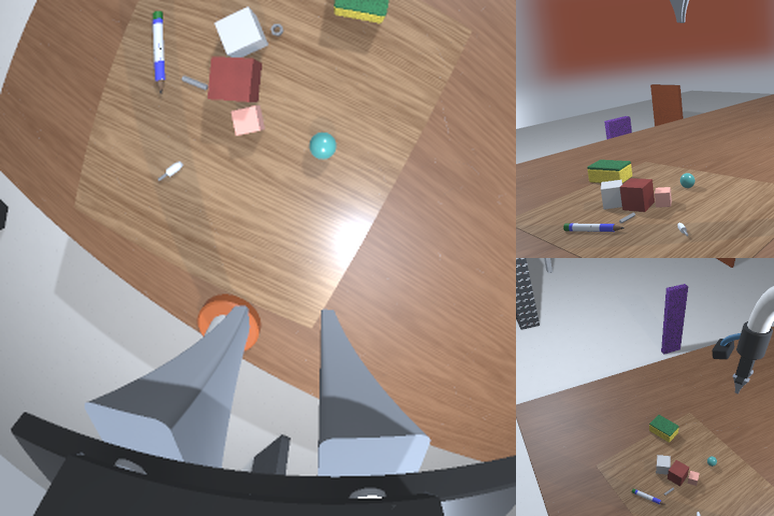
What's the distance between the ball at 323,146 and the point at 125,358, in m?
1.471

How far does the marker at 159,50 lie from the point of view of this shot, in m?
0.366

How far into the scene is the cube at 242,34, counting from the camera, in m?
0.316

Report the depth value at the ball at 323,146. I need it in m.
0.357

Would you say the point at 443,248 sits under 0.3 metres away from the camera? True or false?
false

